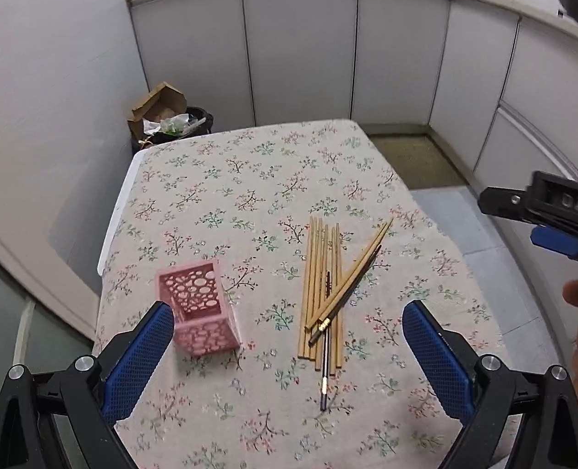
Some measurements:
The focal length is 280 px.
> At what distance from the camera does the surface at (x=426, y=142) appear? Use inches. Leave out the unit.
47.2
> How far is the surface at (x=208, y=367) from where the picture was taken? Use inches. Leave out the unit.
12.7
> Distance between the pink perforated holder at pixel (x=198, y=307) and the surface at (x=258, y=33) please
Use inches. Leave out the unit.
35.9
